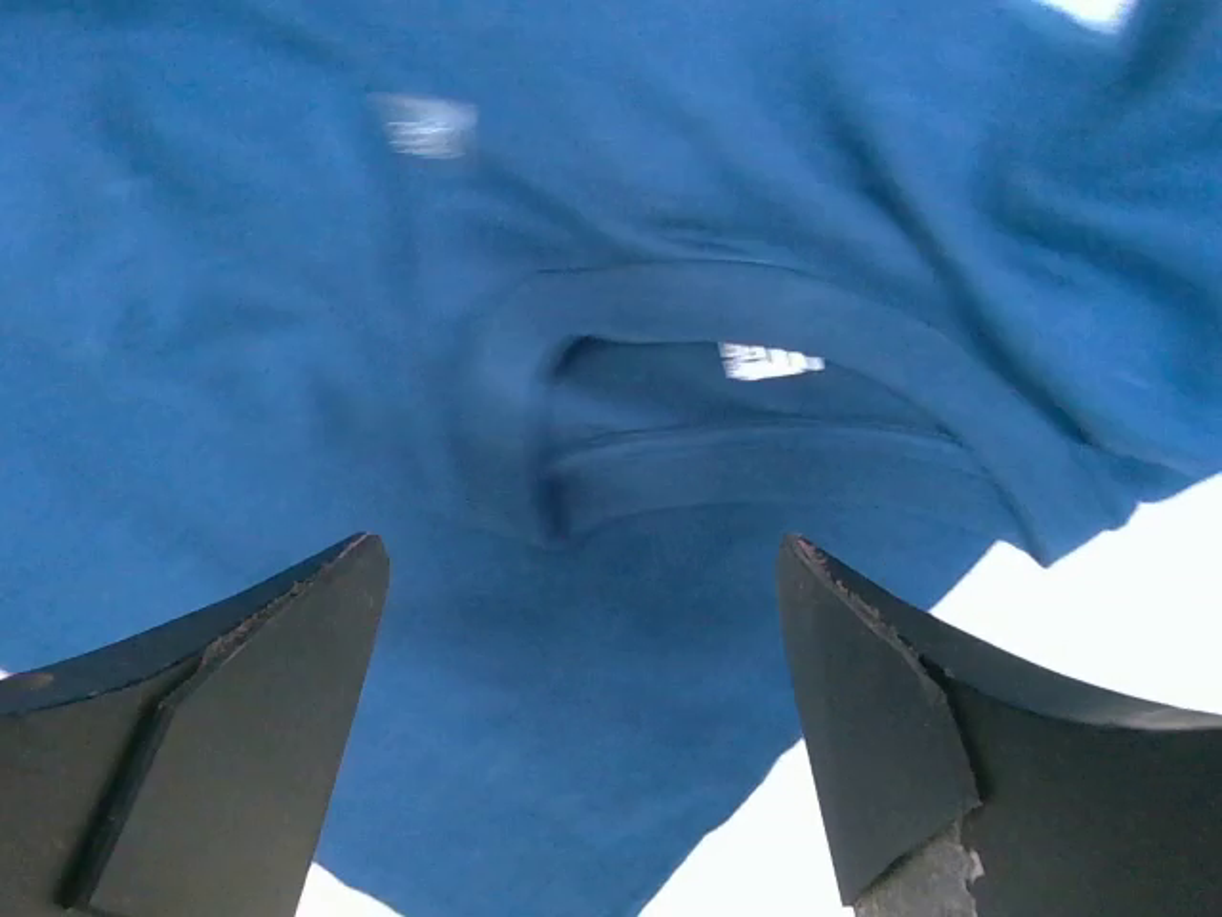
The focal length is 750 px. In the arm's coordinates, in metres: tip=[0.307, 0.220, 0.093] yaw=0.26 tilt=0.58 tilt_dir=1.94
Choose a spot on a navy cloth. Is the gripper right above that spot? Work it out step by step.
Navy cloth: at (287, 333)
Going straight down, the gripper lands at: (609, 446)
Offset right in the image ≈ -0.093 m
Offset up in the image ≈ 0.032 m
Image right, in the arm's axes = (cos(yaw), sin(yaw)) = (cos(0.26), sin(0.26)) = (0.966, 0.257)
Image up, in the arm's axes = (-sin(yaw), cos(yaw)) = (-0.257, 0.966)
Move = offset right · image right + offset up · image up = -0.093 · (0.966, 0.257) + 0.032 · (-0.257, 0.966) = (-0.098, 0.007) m
Goal = tip + move = (0.307, 0.220) + (-0.098, 0.007) = (0.209, 0.227) m
Length of the move = √((-0.098)² + 0.007²) = 0.098 m
Lined up (within 0.02 m)? 0.098 ≥ 0.02, so no
